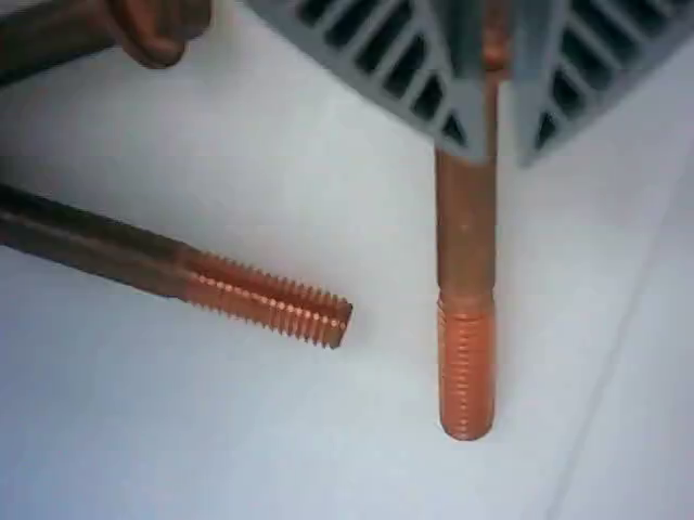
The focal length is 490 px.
* **the spot at pixel (306, 499) depth (from camera):** 14.4 cm
* **viewer distance to the spot at pixel (183, 497):** 14.0 cm
* **dist the spot at pixel (306, 499) to the spot at pixel (183, 497):** 3.5 cm
* **the spot at pixel (168, 468) camera depth:** 14.1 cm
